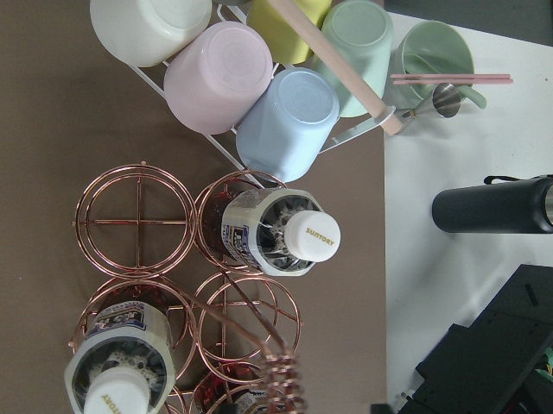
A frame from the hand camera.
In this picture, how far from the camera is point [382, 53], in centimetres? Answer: Approximately 32.6 centimetres.
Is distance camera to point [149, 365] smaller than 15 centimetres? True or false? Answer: False.
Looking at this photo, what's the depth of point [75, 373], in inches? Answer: Approximately 8.8 inches.
